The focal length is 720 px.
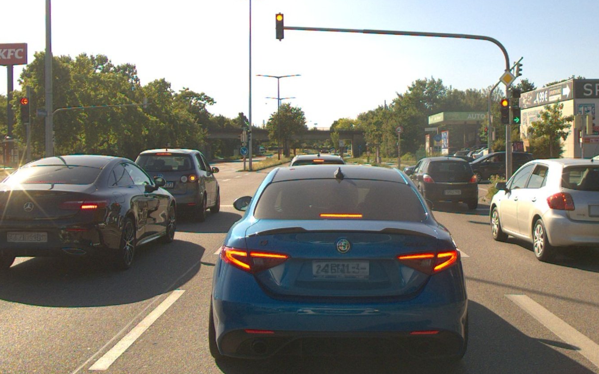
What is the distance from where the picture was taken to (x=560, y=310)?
7.13 m

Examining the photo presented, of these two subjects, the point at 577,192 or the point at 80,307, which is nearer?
the point at 80,307

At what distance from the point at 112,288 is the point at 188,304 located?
1398 millimetres

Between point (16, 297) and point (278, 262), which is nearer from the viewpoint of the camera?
point (278, 262)

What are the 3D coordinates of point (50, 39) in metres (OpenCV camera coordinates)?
(-8.84, -5.00, 25.89)

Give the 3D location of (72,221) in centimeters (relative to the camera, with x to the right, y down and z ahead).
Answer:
(-267, 39, 868)

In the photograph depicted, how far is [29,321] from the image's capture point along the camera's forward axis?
673 centimetres

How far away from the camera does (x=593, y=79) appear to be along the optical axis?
177 ft

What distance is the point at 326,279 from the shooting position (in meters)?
4.63

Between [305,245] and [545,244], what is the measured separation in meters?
7.08

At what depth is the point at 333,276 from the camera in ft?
15.1

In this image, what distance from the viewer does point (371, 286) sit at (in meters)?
4.60

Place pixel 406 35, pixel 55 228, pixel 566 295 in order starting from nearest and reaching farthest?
pixel 566 295
pixel 55 228
pixel 406 35

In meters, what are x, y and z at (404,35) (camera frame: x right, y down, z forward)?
(3.55, -4.92, 24.16)

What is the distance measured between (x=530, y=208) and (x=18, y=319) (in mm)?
7742

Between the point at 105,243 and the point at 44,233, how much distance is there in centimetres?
70

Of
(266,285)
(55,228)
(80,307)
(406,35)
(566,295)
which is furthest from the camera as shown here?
(406,35)

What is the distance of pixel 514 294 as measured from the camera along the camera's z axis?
7963 millimetres

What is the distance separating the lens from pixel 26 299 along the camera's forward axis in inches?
307

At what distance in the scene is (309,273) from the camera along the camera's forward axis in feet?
14.5

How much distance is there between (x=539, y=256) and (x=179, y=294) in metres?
6.01

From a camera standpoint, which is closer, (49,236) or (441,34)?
(49,236)

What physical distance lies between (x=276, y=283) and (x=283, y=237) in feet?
0.95
